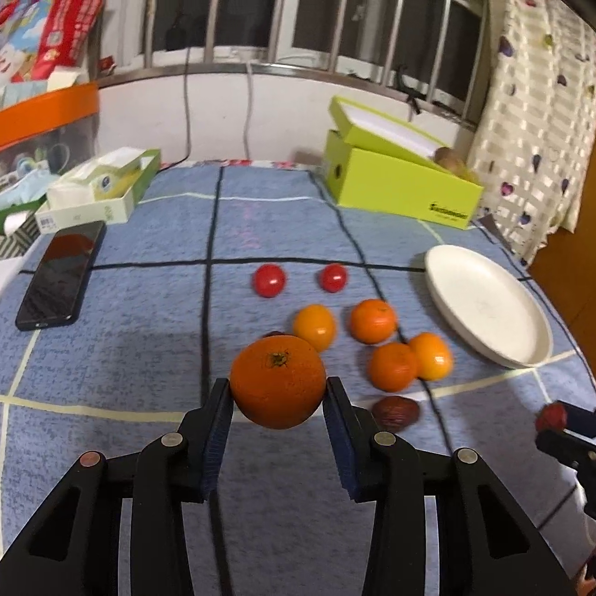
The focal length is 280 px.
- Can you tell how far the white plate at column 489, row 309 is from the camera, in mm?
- 264 mm.
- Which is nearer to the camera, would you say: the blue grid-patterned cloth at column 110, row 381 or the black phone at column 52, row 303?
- The blue grid-patterned cloth.
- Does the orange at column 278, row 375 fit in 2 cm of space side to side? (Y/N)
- N.
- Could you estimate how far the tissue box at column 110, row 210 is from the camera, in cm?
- 29.3 cm.
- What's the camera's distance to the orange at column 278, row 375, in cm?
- 10.4 cm.
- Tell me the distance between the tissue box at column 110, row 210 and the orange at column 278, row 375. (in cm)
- 31.9 cm.
